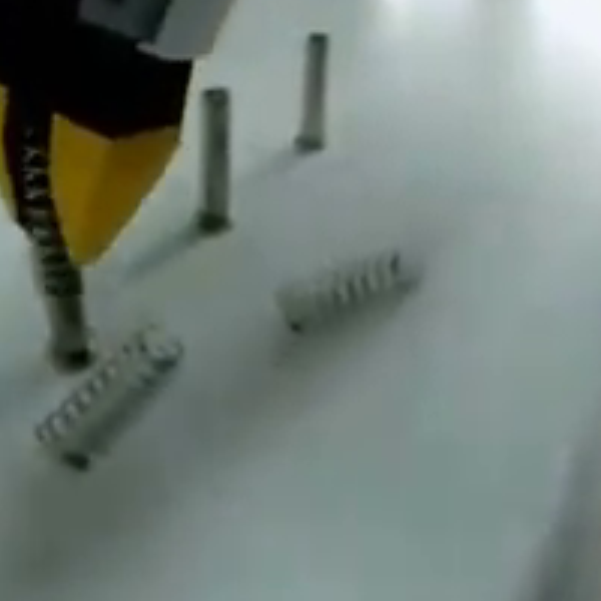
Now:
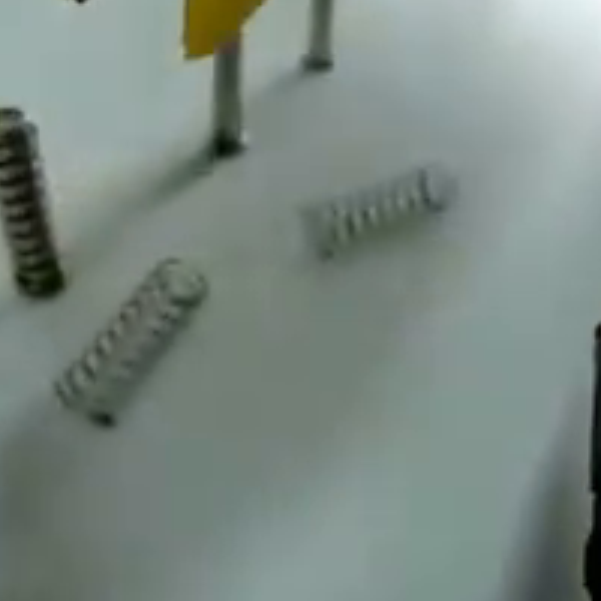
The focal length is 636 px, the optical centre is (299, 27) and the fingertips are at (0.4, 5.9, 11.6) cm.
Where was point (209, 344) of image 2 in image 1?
[185, 403]
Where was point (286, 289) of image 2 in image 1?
[261, 357]
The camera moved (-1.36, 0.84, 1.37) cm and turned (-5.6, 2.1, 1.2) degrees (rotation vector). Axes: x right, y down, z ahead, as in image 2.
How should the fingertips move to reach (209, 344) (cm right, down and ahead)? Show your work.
In image 1: (185, 403)
Lens distortion: too large to triangulate
Estimated depth ≈ 15.3 cm
Right of the camera ≈ -2.4 cm
Down from the camera ≈ 8.5 cm
From the fingertips = (right, down, depth) - fingertips = (-2.4, 8.5, 15.3) - (0.4, 5.9, 11.6) = (-2.8, 2.6, 3.7) cm
Would the fingertips close on that exact spot? no
